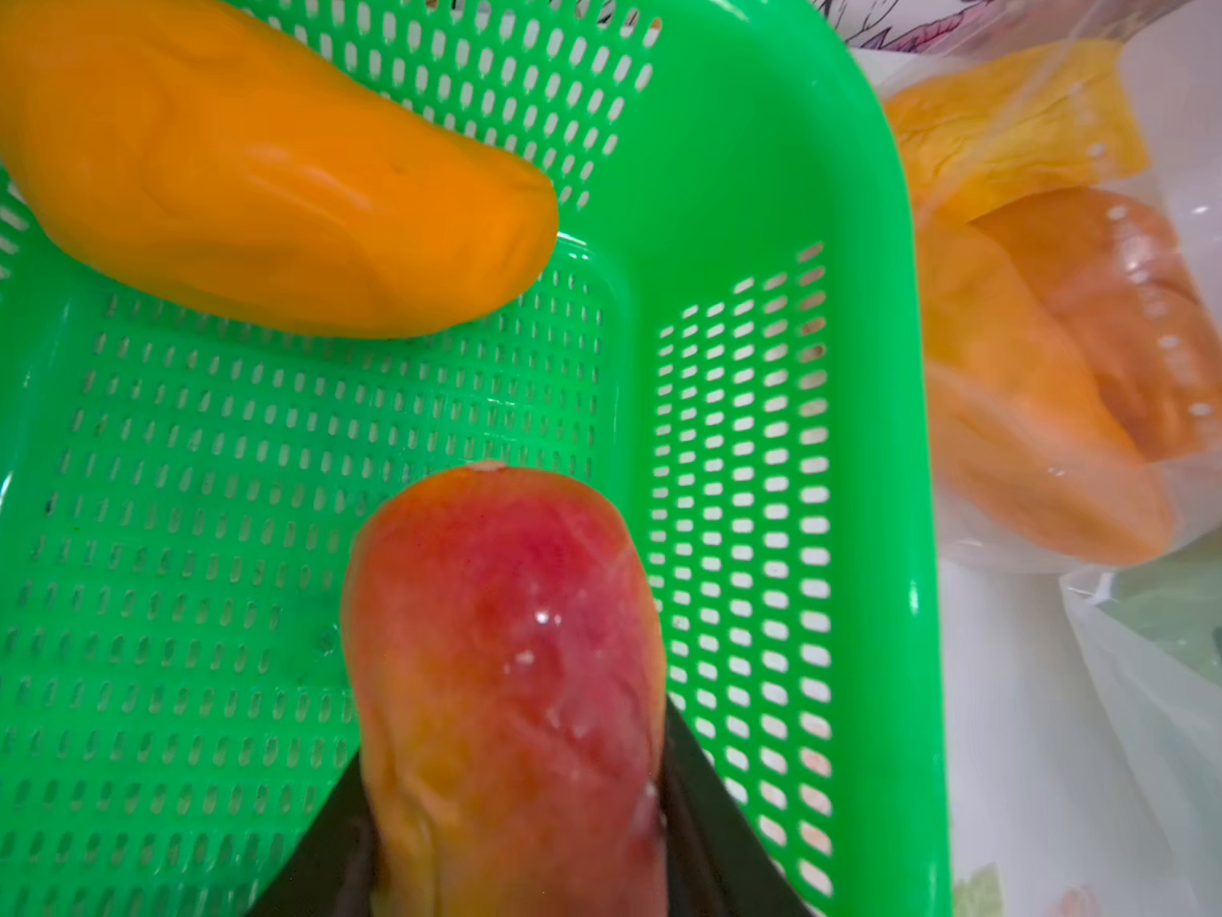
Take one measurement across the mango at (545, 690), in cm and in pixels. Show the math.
True span ≈ 4.3 cm
Opposite edges: (353, 692), (663, 689)
Apparent span = sqrt((663 - 353)^2 + (692 - 689)^2) = 310 px
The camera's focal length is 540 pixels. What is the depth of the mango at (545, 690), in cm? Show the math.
Distance from the camera = focal length * true span / apparent span = 540 * 4.3 / 310 = 7.5 cm
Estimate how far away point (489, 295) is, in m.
0.17
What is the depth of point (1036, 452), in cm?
18.5
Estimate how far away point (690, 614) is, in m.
0.17
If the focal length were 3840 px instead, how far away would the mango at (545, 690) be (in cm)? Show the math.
Distance from the camera = focal length * true span / apparent span = 3840 * 4.3 / 310 = 53.3 cm
